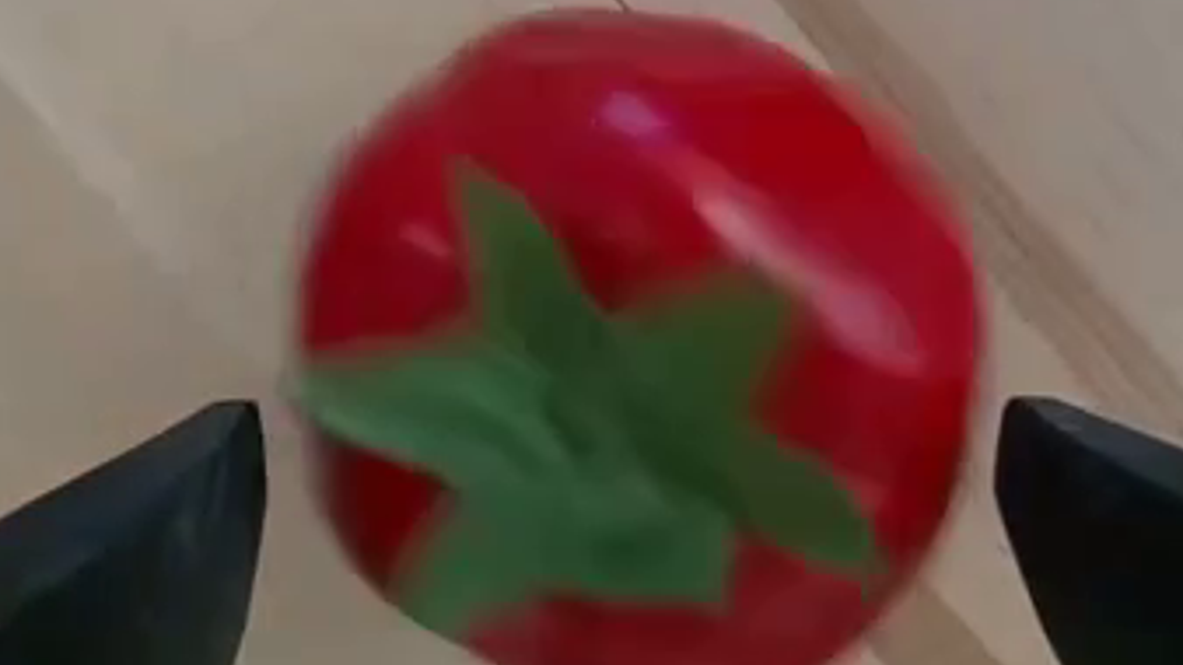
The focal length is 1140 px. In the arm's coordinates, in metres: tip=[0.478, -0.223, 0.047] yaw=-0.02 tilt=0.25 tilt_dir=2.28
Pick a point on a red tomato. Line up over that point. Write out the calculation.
Red tomato: at (631, 362)
Spot straight below the gripper: (655, 445)
Gap right in the image ~ 0.000 m
Gap up in the image ~ 0.013 m
Image right, in the arm's axes = (cos(yaw), sin(yaw)) = (cos(-0.02), sin(-0.02)) = (1.000, -0.020)
Image up, in the arm's axes = (-sin(yaw), cos(yaw)) = (0.020, 1.000)
Move = gap right * image right + gap up * image up = 0.000 * (1.000, -0.020) + 0.013 * (0.020, 1.000) = (0.000, 0.013) m
Target = tip + move = (0.478, -0.223) + (0.000, 0.013) = (0.478, -0.210) m
Distance to move = sqrt(0.000**2 + 0.013**2) = 0.013 m
Lined up already (within 0.02 m)? 0.013 < 0.02, so yes
